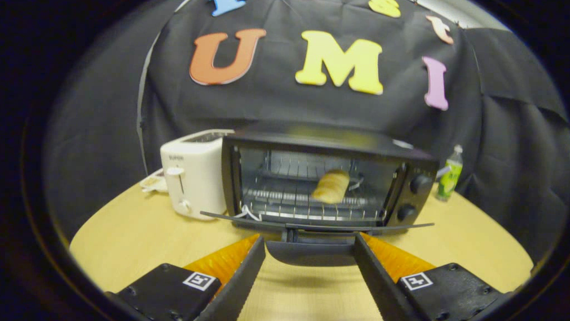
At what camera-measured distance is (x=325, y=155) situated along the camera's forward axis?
22.6 centimetres

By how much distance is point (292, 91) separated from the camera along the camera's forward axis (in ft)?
2.01

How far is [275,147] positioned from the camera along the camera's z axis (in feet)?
0.75

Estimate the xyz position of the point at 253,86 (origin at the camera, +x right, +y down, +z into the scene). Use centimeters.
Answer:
(-12.3, -30.7, 60.9)

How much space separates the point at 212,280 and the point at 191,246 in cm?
24.4

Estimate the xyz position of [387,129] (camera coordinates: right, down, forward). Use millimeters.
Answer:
(391, -146, 621)

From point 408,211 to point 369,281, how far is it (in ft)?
0.66

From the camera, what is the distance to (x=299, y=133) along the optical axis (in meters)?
0.29

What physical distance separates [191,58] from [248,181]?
700mm

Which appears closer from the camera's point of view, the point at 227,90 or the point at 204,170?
the point at 204,170

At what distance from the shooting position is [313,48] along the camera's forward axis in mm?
591

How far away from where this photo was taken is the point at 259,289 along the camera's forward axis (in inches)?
7.16

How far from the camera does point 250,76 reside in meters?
0.60

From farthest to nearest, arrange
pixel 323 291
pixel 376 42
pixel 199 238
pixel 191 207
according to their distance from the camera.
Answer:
pixel 376 42 > pixel 191 207 > pixel 199 238 > pixel 323 291

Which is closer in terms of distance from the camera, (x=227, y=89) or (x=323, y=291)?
(x=323, y=291)

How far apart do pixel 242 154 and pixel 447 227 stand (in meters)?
0.49

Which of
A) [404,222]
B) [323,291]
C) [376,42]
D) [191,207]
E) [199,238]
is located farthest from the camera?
[376,42]

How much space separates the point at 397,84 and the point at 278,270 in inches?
32.01

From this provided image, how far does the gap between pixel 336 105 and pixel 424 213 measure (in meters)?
0.50

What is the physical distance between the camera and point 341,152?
22.2 cm

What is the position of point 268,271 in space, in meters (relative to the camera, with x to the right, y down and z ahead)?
(-0.031, 0.182, 0.218)

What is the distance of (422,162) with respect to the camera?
211 mm
